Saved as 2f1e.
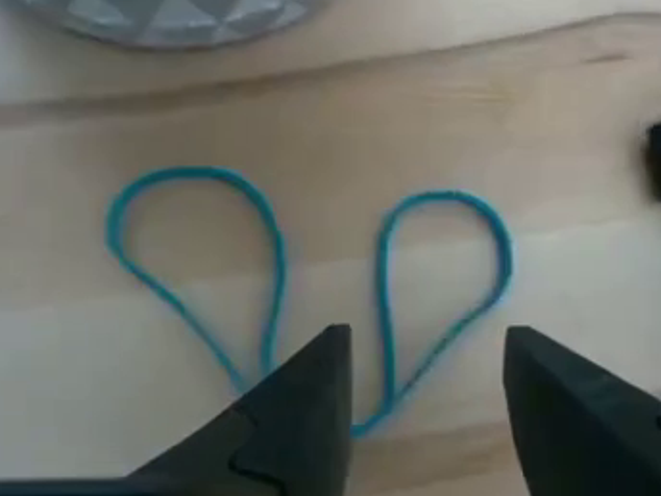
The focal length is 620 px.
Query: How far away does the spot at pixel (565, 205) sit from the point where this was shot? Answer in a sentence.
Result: The distance from the camera to the spot at pixel (565, 205) is 158 millimetres.
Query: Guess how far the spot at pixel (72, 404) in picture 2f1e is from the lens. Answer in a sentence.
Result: Measured from the camera, the spot at pixel (72, 404) in picture 2f1e is 146 millimetres away.
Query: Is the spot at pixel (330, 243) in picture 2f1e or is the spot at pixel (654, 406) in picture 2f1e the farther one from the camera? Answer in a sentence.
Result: From the camera's viewpoint, the farther of the spot at pixel (330, 243) in picture 2f1e and the spot at pixel (654, 406) in picture 2f1e is the spot at pixel (330, 243) in picture 2f1e.
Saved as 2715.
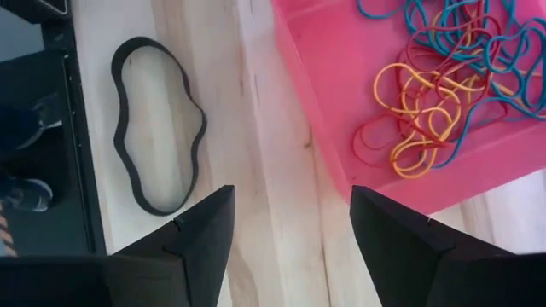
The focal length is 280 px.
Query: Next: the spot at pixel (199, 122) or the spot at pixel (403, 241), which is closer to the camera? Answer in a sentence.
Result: Comparing how far the spot at pixel (199, 122) and the spot at pixel (403, 241) are from the camera, the nearer is the spot at pixel (403, 241).
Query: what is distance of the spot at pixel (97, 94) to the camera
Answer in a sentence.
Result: The z-distance from the camera to the spot at pixel (97, 94) is 232 millimetres.
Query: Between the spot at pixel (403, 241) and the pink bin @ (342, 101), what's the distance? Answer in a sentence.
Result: The segment joining the spot at pixel (403, 241) and the pink bin @ (342, 101) has a length of 181 millimetres.
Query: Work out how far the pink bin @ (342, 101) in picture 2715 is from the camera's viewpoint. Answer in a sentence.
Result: The z-distance from the camera to the pink bin @ (342, 101) in picture 2715 is 239 millimetres.
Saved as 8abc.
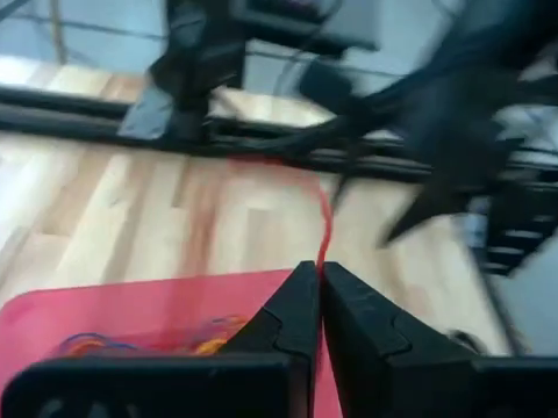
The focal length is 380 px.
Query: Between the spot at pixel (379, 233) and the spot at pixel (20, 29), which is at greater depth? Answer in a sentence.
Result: Comparing how far the spot at pixel (379, 233) and the spot at pixel (20, 29) are from the camera, the farther is the spot at pixel (20, 29).
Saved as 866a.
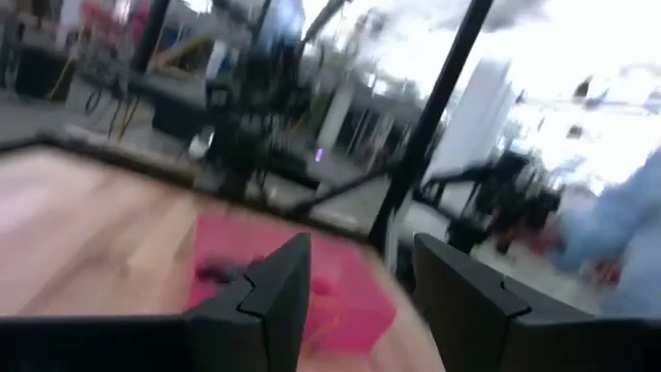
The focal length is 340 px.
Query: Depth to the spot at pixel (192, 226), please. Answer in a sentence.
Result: Measured from the camera, the spot at pixel (192, 226) is 472 millimetres away.
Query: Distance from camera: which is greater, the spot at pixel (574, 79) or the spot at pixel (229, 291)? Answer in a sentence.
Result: Between the spot at pixel (574, 79) and the spot at pixel (229, 291), the greater distance from the camera belongs to the spot at pixel (574, 79).
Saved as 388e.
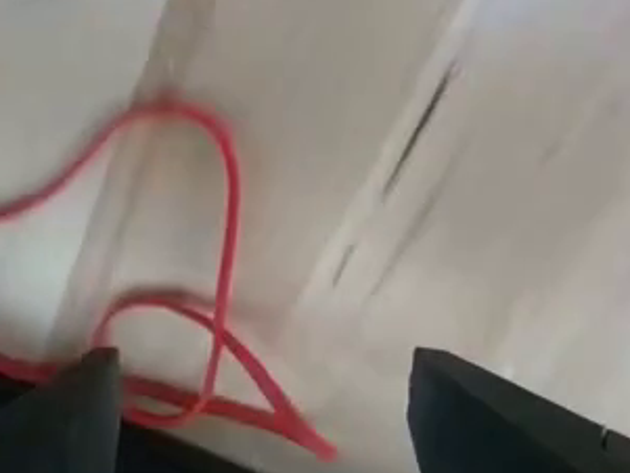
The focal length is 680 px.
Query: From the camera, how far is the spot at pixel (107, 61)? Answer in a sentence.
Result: The distance from the camera to the spot at pixel (107, 61) comes out to 117 millimetres.
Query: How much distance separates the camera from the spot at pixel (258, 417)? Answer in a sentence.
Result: In this image, the depth of the spot at pixel (258, 417) is roughly 147 millimetres.
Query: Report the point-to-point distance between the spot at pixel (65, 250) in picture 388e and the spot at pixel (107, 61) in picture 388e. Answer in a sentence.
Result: Measured in 3D, the distance from the spot at pixel (65, 250) in picture 388e to the spot at pixel (107, 61) in picture 388e is 39 millimetres.
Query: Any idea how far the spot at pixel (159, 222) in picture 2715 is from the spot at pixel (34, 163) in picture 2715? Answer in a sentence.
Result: In the real scene, the spot at pixel (159, 222) in picture 2715 and the spot at pixel (34, 163) in picture 2715 are separated by 115 millimetres, point to point.
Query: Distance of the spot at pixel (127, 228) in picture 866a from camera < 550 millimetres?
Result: Yes.
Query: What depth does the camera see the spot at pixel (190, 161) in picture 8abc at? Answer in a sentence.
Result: Relative to the camera, the spot at pixel (190, 161) in picture 8abc sits at a depth of 502 millimetres.
